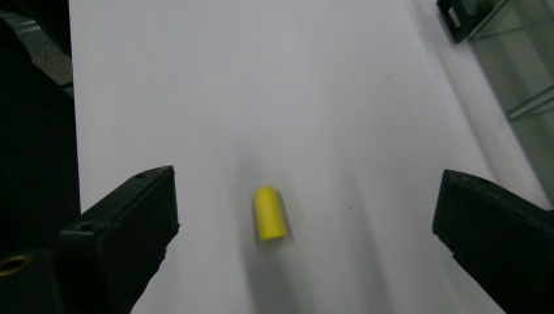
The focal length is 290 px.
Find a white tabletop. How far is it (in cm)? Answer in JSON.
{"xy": [261, 79], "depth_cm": 15.7}
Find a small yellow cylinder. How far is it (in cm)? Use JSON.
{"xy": [271, 213], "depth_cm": 12.6}
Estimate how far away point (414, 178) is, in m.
0.137
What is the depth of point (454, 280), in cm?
12.4
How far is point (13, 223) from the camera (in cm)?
14.5
